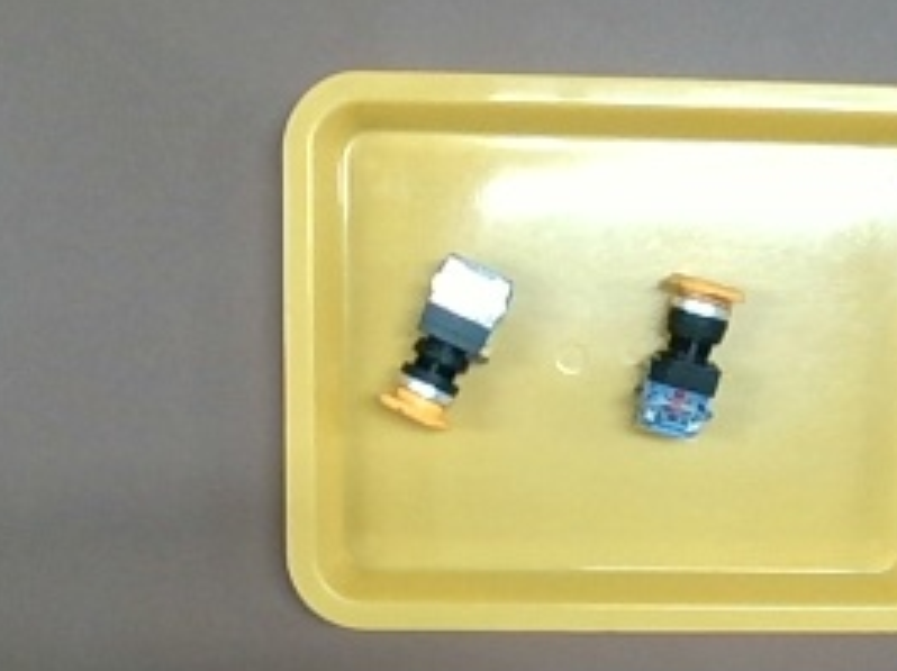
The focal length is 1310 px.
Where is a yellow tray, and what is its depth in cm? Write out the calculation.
Position in the image: (814, 514)
Edge pixels: (635, 82), (635, 628)
Span in the image = 628 − 82 = 546 px
Actual span ≈ 26.2 cm
Depth = focal length × actual span / span in the image = 1310 × 26.2 / 546 = 62.9 cm
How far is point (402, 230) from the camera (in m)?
0.640
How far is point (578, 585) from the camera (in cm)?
65.4
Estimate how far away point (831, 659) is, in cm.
67.4
